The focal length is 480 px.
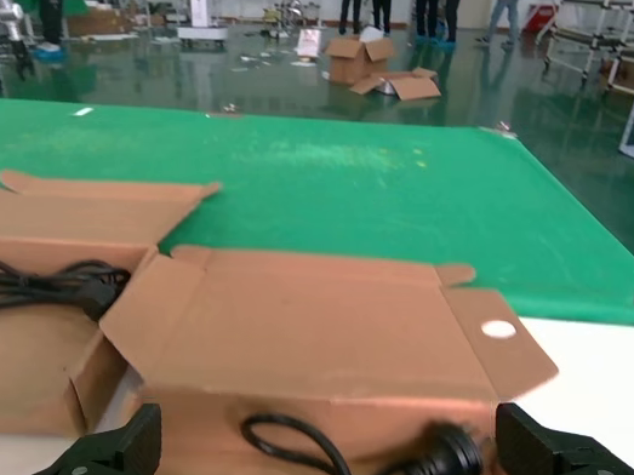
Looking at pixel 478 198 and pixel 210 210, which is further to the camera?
pixel 478 198

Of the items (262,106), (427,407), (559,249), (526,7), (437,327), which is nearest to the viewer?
(427,407)

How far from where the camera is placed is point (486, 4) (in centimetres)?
555.6

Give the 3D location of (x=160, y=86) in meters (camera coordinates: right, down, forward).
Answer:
(-1.199, -1.157, 3.562)

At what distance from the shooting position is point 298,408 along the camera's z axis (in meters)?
0.305

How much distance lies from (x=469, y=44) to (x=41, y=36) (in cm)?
470.6

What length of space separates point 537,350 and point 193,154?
1.900 ft

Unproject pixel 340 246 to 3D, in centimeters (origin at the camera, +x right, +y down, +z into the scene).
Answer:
(2.5, 1.0, 52.8)

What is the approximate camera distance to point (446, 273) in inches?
18.93

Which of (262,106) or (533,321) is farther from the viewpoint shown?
(262,106)

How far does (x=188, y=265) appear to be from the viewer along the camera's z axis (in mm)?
441

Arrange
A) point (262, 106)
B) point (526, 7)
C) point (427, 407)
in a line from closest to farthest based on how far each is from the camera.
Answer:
1. point (427, 407)
2. point (262, 106)
3. point (526, 7)

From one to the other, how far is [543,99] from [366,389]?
385.5 cm

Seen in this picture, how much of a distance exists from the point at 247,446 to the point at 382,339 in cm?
12.5

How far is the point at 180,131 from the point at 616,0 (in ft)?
12.891

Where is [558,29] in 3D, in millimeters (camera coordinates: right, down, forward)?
(2100, -1813, 4131)

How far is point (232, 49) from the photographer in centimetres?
501.8

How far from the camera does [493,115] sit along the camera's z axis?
316.9cm

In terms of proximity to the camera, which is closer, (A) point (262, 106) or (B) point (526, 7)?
(A) point (262, 106)

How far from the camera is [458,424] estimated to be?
31.0 centimetres

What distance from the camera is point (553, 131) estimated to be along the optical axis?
9.731 feet

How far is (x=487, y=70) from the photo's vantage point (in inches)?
172.79

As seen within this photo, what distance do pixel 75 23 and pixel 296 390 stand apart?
6353 mm
